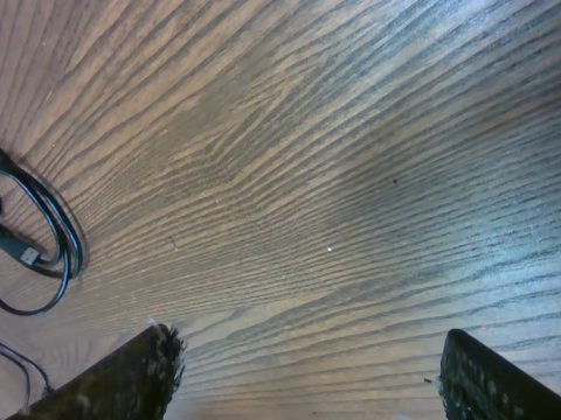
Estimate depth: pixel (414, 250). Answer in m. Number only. 0.152
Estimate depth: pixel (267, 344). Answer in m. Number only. 0.244
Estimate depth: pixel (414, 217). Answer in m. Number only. 0.144
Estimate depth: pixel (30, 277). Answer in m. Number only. 0.407
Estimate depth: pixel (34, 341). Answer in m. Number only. 0.529
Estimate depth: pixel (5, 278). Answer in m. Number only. 0.452
